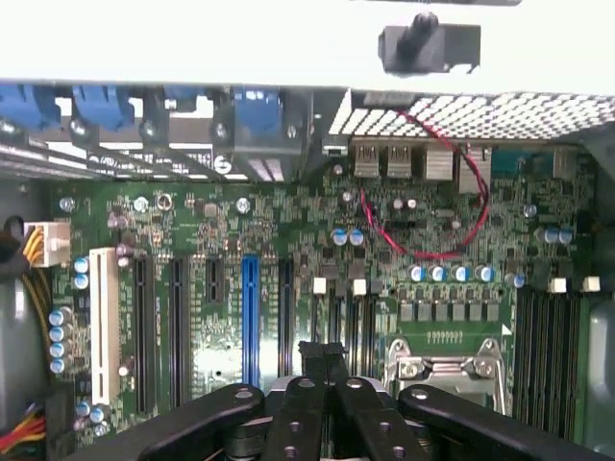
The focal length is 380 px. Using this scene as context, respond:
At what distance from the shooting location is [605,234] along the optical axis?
22.1 centimetres

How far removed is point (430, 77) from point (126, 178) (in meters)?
0.19

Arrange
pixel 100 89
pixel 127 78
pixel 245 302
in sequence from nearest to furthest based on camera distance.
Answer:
1. pixel 127 78
2. pixel 100 89
3. pixel 245 302

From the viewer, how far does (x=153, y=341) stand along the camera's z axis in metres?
0.22

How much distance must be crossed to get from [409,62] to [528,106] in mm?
85

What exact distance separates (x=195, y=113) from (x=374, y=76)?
0.198ft

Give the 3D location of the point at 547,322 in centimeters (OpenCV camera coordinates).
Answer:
(14.6, 5.3, 22.7)

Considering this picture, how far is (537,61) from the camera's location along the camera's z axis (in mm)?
73

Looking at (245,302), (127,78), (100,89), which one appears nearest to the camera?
(127,78)

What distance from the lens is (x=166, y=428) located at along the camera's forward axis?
8.1 cm

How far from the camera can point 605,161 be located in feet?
0.57

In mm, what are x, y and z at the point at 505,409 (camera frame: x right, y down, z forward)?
(123, 108, 231)

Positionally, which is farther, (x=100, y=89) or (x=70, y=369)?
(x=70, y=369)

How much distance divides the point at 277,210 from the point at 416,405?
0.14 m

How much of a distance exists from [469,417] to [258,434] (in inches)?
2.02

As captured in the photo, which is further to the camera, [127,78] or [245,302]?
[245,302]

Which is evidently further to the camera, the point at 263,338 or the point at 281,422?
the point at 263,338

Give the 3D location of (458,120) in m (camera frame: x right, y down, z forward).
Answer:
(0.062, -0.046, 0.153)

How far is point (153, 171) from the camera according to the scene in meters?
0.18

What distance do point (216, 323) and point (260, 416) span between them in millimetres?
133

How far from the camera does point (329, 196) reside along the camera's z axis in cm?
22.2

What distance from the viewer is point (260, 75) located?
69mm

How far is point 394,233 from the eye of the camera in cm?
22.4
